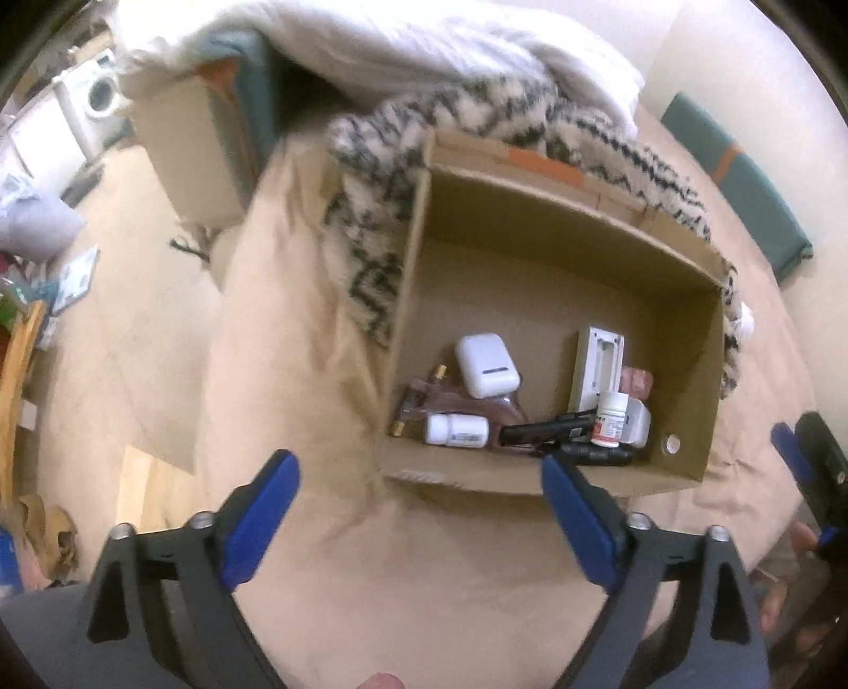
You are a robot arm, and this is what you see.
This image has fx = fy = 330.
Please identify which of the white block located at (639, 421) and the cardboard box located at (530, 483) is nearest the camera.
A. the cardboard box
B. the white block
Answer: A.
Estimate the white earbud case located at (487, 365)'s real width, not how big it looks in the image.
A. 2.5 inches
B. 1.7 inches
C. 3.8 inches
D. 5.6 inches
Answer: B.
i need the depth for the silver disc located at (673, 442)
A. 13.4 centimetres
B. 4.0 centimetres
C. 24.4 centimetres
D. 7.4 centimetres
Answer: C.
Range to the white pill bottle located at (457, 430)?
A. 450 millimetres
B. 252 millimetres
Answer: B.
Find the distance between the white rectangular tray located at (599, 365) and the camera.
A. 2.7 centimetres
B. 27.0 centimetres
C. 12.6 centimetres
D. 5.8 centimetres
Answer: B.
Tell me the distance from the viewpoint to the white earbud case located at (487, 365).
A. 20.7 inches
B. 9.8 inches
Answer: B.
